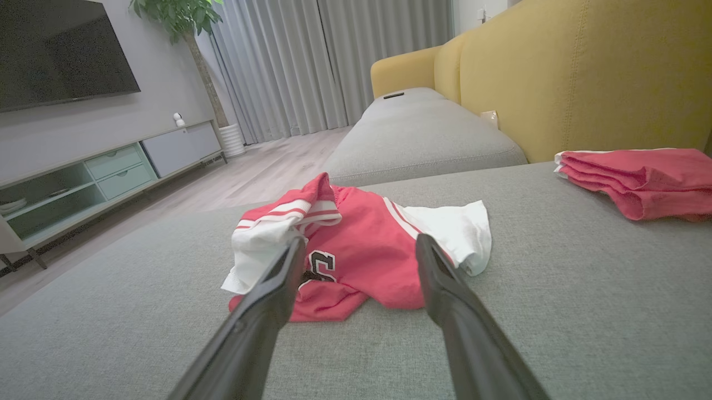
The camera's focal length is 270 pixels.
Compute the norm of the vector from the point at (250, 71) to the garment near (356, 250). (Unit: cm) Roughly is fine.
430 centimeters
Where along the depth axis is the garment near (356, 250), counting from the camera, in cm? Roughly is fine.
23 centimeters
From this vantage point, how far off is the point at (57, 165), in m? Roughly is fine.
1.62 meters
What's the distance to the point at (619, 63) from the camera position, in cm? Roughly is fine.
47 centimeters
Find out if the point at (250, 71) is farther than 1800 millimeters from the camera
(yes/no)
yes
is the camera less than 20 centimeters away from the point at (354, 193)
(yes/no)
no
